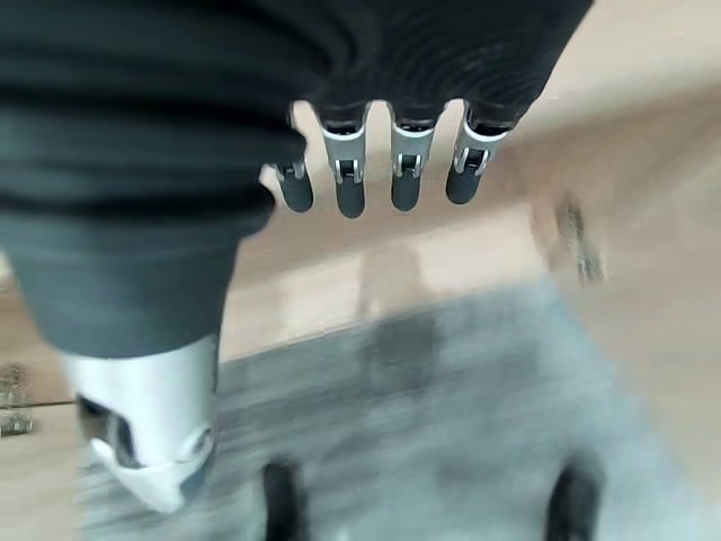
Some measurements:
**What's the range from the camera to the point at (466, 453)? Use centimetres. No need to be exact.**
Depth: 55 centimetres.

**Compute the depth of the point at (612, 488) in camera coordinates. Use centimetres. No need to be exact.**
50 centimetres, roughly.

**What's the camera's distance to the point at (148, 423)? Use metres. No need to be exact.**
The camera is 0.14 metres from the point at (148, 423).

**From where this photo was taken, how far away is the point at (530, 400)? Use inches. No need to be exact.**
Roughly 22 inches from the viewpoint.

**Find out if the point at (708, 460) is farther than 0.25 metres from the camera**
yes

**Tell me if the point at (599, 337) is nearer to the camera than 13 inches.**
no

